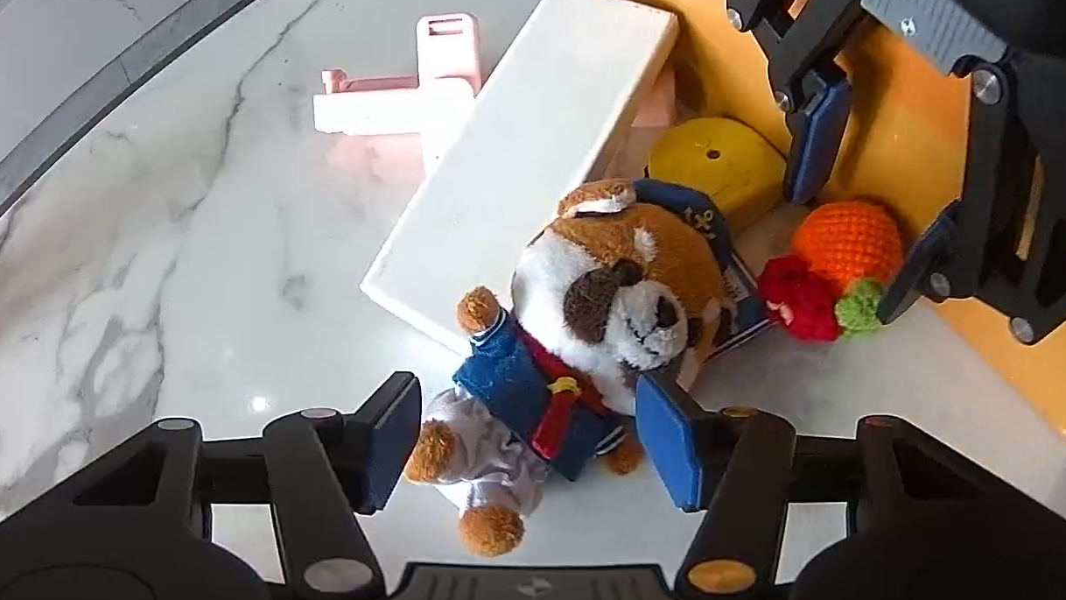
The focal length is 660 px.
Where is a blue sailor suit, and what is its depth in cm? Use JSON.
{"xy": [503, 373], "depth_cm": 17.8}
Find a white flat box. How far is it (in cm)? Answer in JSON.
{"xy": [522, 162], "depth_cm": 22.8}
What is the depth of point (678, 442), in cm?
10.2
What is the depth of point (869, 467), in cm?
7.6
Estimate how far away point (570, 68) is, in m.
0.238
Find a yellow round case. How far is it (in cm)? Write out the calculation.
Position in the image: (719, 162)
Endpoints: (668, 130), (780, 204)
Size in pixels = sqrt((780 - 668)**2 + (204 - 130)**2) = 134 px
Physical size ~ 5.2 cm
Distance = focal length * physical size / size in pixels = 660 * 5.2 / 134 = 25.6 cm
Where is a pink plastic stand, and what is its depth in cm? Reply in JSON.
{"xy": [409, 92], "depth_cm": 27.3}
